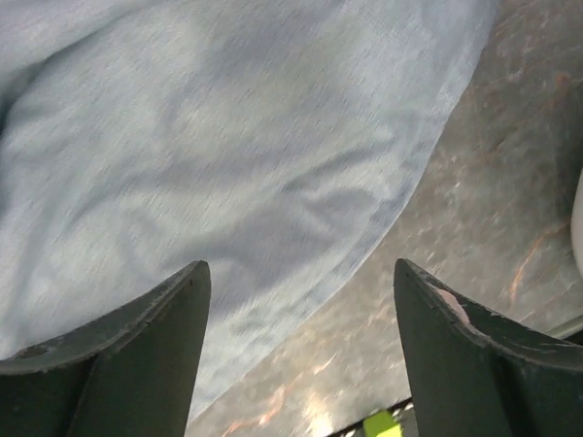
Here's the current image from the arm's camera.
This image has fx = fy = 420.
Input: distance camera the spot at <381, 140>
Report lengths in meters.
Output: 0.345
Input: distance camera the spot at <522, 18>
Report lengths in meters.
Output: 0.370
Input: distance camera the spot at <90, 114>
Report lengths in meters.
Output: 0.275
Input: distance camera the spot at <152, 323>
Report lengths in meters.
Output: 0.093
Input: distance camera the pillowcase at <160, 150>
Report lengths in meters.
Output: 0.292
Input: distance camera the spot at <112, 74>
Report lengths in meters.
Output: 0.274
